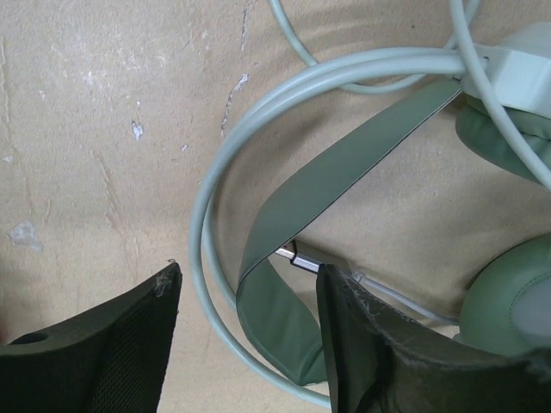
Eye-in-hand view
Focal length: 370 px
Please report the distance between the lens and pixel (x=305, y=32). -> 0.162 m
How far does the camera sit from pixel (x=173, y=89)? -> 0.169 m
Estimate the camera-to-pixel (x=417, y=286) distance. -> 0.217 m
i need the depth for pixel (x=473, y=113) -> 0.130 m
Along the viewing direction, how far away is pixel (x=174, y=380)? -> 0.236 m
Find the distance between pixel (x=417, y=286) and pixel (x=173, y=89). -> 0.172 m
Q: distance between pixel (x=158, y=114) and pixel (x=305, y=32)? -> 0.076 m
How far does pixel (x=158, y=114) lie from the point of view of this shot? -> 0.173 m
